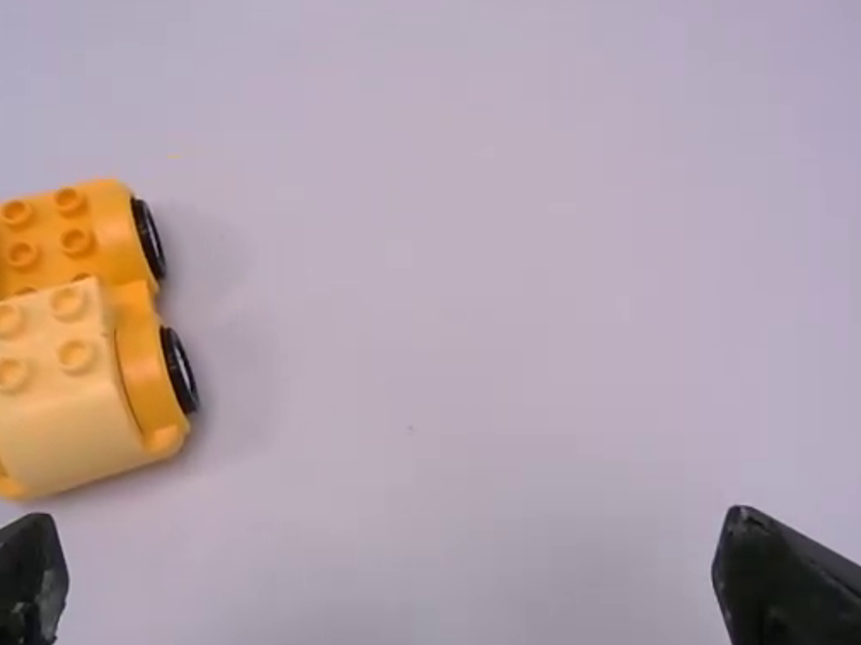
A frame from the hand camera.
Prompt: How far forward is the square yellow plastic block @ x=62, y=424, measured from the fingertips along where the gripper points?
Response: roughly 6.7 centimetres

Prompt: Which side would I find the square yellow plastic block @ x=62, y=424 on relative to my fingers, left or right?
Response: left

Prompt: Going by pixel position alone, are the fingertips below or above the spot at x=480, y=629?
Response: above

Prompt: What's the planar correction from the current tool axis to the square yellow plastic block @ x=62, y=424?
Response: left by 8.3 centimetres and down by 2.8 centimetres

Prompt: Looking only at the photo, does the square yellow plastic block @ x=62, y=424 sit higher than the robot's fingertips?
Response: yes

